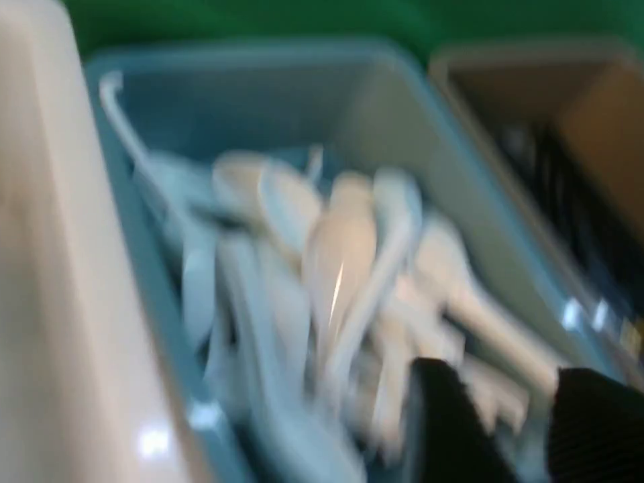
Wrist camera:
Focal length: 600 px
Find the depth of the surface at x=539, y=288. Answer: 14.0 in
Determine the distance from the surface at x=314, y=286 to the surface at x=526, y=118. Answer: 12.7 in
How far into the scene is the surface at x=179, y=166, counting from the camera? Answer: 14.0 in
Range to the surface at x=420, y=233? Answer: 14.6 in
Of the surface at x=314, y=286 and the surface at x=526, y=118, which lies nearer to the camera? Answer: The surface at x=314, y=286
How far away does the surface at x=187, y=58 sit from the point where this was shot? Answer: 13.5 in
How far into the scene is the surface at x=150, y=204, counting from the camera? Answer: 12.8 in
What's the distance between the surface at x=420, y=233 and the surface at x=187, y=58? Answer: 6.7 in
